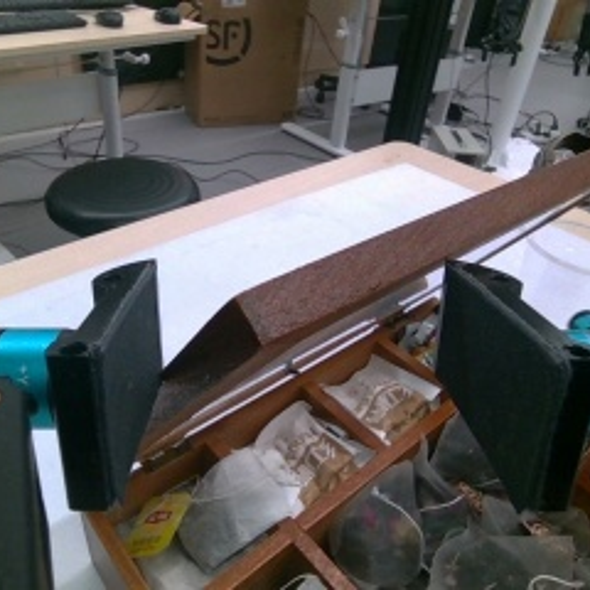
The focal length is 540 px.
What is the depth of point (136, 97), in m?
2.598
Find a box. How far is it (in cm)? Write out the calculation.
Position in the image: (244, 60)
Edges: (188, 62), (301, 62)
Apparent size = 301 - 188 = 113 px
Actual size ≈ 55.9 cm
Distance from the camera = focal length × actual size / apparent size = 540 × 55.9 / 113 = 267.1 cm
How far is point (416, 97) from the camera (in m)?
1.463
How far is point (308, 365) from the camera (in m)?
0.298
